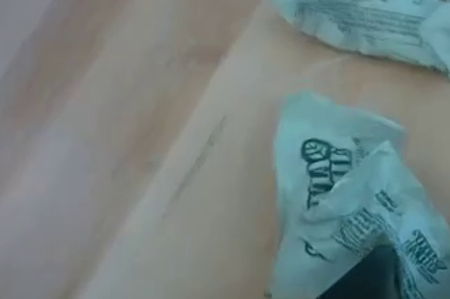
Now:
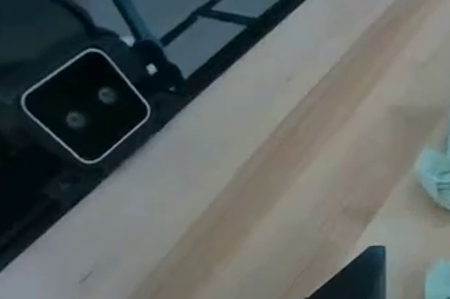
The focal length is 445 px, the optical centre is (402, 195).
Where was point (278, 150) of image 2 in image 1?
out of view
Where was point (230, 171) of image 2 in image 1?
[40, 8]
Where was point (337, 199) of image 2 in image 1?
[179, 36]
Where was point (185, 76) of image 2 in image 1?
out of view
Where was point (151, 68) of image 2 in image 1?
out of view
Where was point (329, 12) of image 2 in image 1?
out of view
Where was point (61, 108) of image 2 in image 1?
out of view
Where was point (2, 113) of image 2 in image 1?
out of view
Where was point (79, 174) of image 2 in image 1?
out of view
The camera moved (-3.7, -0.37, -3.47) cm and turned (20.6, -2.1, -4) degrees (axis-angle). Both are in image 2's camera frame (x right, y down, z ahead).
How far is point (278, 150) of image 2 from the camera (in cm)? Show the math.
Same point in image 1: out of view, so can't triangulate
Depth by eye ≈ 21.1 cm
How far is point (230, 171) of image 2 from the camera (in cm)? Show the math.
Same point in image 1: (40, 8)
Lens distortion: too large to triangulate
Depth by eye ≈ 20.7 cm
